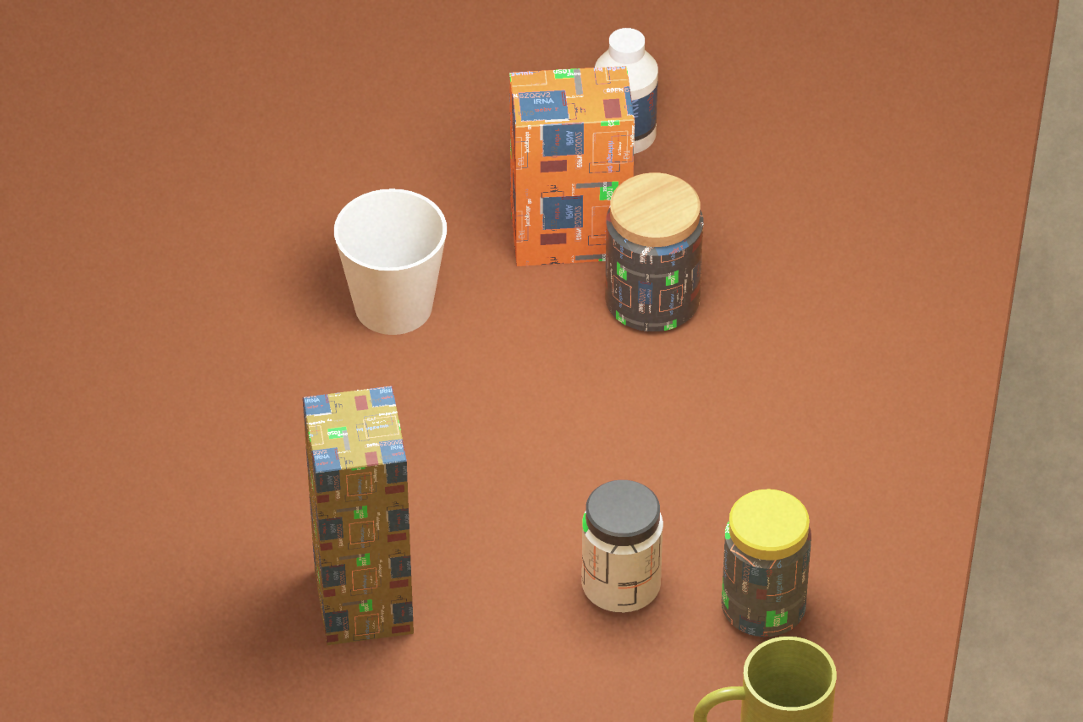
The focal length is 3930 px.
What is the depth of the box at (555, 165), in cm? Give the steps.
Actual span ~ 10.0 cm
Endpoints: (510, 166), (633, 165)
Span in pixels = sqrt((633 - 510)**2 + (166 - 165)**2) = 123 px
Depth = focal length * actual span / span in pixels = 3930 * 10.0 / 123 = 319.5 cm
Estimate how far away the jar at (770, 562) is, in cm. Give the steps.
Actual span ~ 6.3 cm
Endpoints: (723, 560), (808, 565)
Span in pixels = sqrt((808 - 723)**2 + (565 - 560)**2) = 85 px
Depth = focal length * actual span / span in pixels = 3930 * 6.3 / 85 = 291.3 cm
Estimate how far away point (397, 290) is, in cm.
315.7
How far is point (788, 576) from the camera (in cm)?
294.5
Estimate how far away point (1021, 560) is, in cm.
426.2
